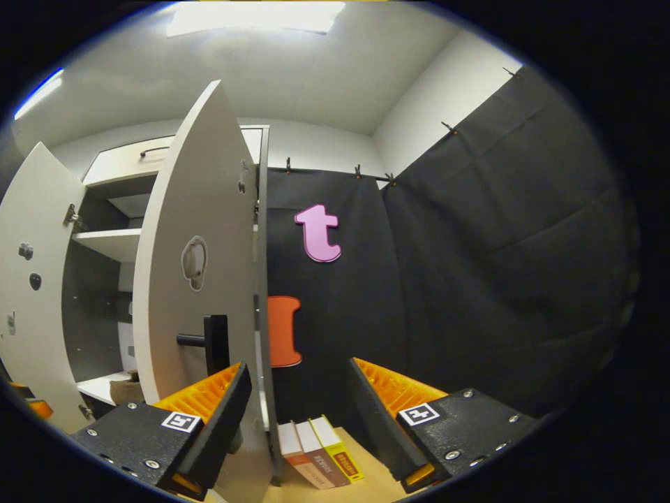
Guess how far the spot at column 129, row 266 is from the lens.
about 50.1 centimeters
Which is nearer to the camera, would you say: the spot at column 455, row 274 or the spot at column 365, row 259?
the spot at column 455, row 274
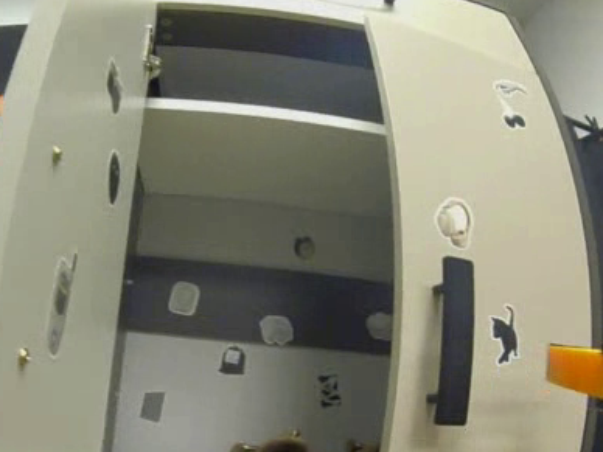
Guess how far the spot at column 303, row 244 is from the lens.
about 84.5 centimeters
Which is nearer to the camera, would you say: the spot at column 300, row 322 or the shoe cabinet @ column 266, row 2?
the shoe cabinet @ column 266, row 2
